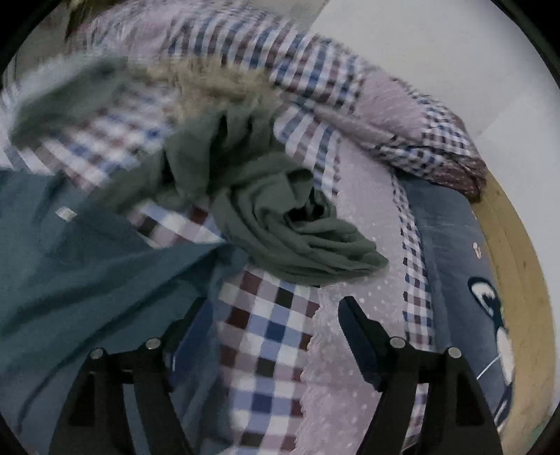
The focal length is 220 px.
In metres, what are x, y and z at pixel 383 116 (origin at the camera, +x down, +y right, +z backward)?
(-0.383, 0.322, -0.510)

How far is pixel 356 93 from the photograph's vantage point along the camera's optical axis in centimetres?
48.9

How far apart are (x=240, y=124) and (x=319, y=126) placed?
0.412 m

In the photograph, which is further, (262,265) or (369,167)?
(369,167)

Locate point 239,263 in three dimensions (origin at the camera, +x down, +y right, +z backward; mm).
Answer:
(25, -45, -259)

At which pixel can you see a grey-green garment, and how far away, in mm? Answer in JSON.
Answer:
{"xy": [280, 224], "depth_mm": 242}

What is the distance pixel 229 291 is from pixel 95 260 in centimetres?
16.0

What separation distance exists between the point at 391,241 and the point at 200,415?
511 millimetres

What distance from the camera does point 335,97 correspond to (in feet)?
1.620

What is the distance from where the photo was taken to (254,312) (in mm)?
255

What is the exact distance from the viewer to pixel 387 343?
7.0 centimetres

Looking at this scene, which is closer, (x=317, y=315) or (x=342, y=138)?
(x=317, y=315)

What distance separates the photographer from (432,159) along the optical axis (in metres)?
0.555

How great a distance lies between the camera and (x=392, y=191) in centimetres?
63.0

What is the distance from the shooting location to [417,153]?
1.839 ft

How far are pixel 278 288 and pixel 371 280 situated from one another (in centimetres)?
19.5

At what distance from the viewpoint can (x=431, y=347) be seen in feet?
1.182

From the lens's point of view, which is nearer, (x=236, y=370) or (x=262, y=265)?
(x=236, y=370)
